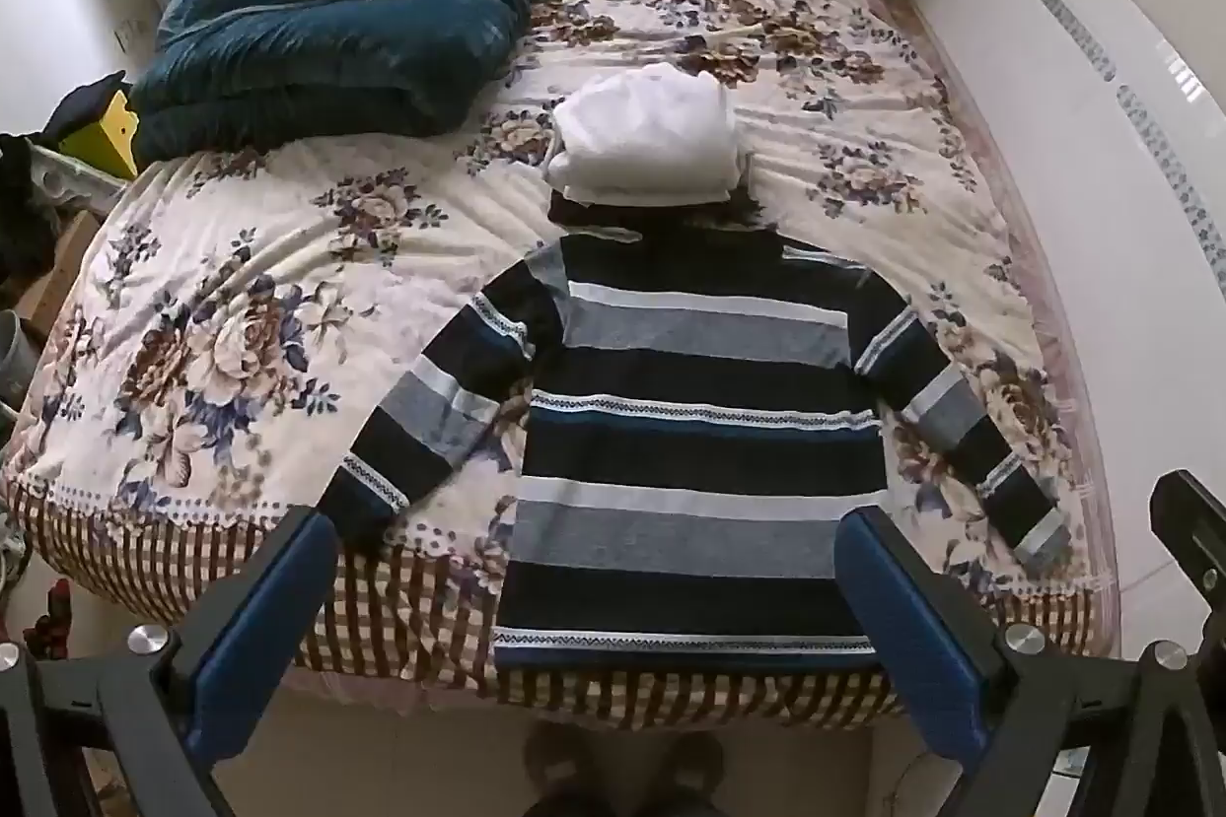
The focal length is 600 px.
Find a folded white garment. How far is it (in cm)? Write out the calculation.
Position in the image: (643, 137)
Endpoints: (557, 137), (739, 132)
Size in pixels = √((739 - 557)² + (137 - 132)²) = 182 px
Real size ≈ 25.6 cm
Distance = focal length · real size / size in pixels = 600 · 25.6 / 182 = 84.4 cm
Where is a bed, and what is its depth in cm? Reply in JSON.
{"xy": [203, 343], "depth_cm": 77.0}
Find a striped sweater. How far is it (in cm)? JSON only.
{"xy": [693, 453], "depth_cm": 69.4}
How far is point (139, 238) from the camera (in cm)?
89.6
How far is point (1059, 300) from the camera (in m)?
0.85
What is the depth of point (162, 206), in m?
0.93
